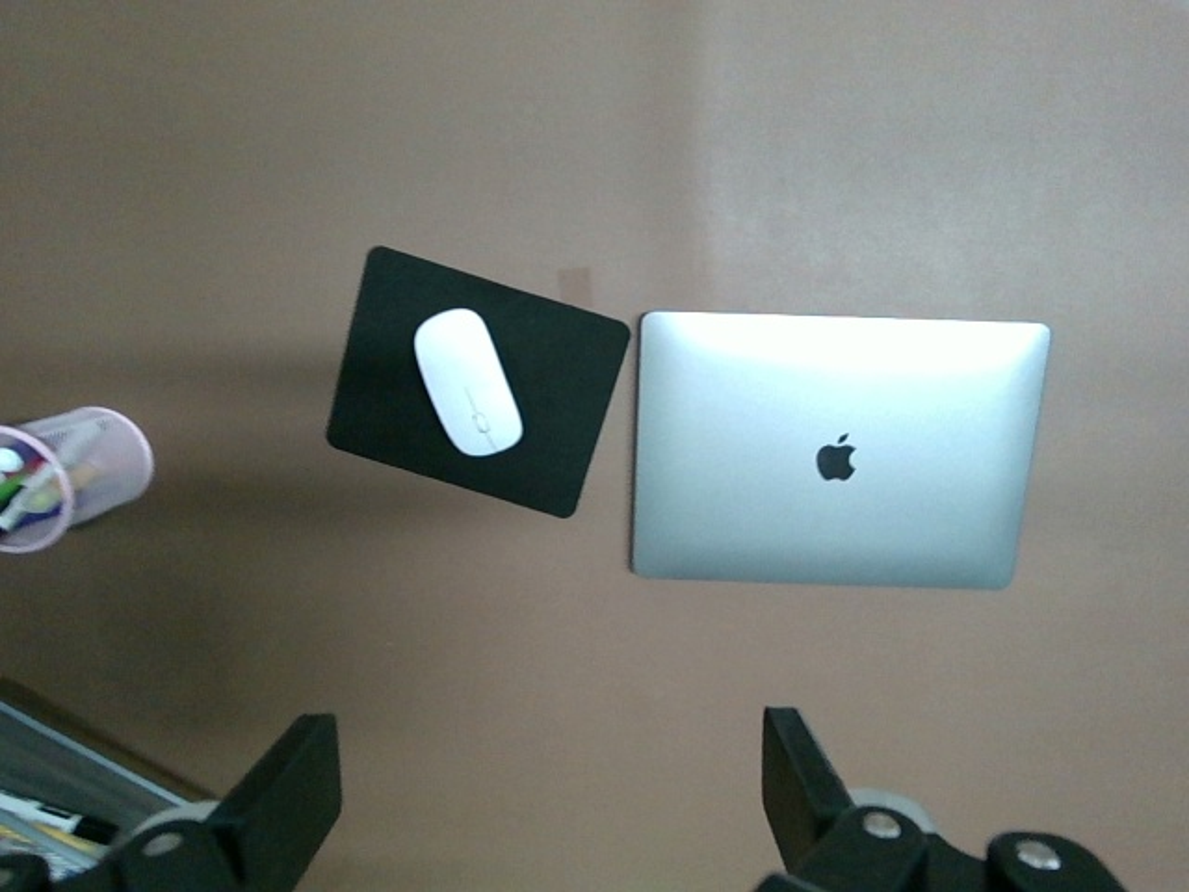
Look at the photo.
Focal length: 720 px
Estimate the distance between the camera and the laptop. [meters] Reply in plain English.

0.552 m.

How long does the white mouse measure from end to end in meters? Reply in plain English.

I'd put the white mouse at 0.112 m.

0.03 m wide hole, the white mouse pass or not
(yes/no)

no

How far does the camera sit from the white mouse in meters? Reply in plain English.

About 0.531 m from the camera.

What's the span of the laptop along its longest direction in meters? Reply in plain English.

Looks like 0.302 m.

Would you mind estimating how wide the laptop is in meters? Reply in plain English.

0.209 m wide.

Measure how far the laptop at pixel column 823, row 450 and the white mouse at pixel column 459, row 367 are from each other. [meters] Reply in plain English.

About 0.283 m apart.

